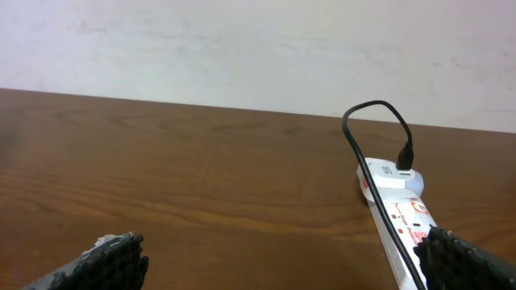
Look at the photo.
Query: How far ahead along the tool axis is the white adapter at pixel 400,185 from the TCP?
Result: 0.241 m from the fingertips.
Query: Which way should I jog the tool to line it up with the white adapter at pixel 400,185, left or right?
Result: I'd say right.
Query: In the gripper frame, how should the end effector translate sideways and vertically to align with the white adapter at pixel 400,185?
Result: The gripper should go 0.159 m to the right and 0.114 m down.
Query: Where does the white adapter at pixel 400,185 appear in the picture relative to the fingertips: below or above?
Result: The white adapter at pixel 400,185 appears above the fingertips in the picture.
